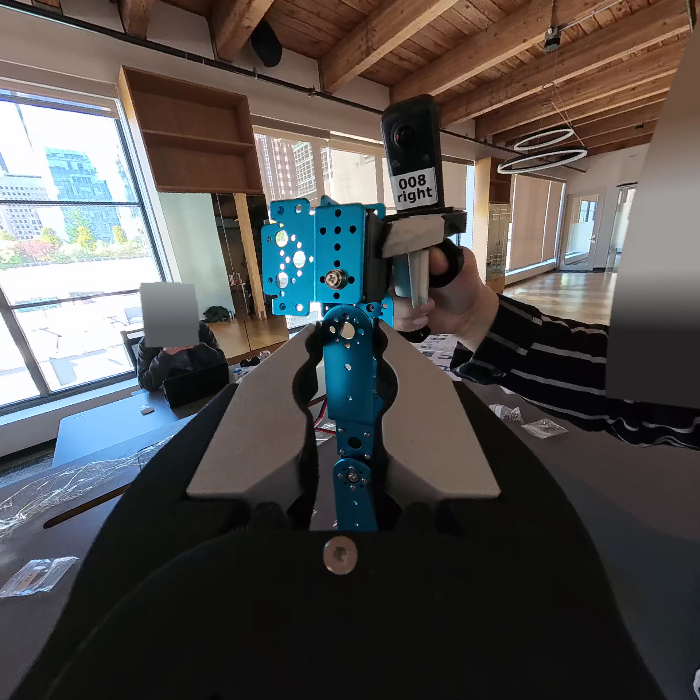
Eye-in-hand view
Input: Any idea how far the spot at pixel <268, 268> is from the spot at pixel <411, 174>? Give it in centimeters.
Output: 18.3 cm
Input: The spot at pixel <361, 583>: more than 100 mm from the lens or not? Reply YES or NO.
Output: NO
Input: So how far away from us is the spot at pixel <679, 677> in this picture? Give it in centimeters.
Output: 21.6 cm
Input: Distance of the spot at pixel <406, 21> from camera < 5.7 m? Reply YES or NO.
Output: YES
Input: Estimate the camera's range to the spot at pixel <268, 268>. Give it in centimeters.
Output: 14.9 cm
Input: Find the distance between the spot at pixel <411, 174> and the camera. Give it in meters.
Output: 0.258 m
